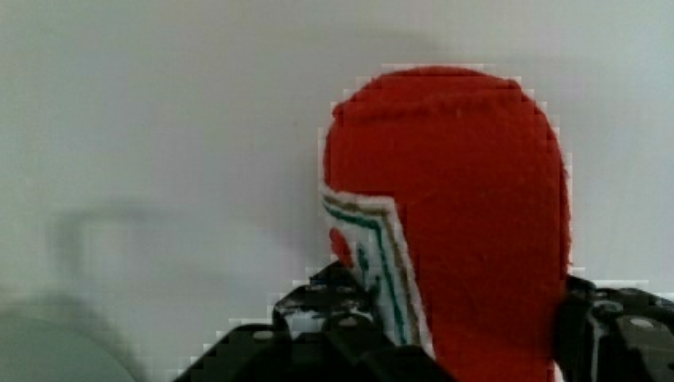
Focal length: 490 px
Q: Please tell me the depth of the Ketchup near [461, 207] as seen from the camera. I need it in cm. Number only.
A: 12.7
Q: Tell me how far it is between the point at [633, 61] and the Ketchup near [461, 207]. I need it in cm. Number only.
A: 10.5
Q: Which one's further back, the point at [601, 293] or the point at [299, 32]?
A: point at [299, 32]
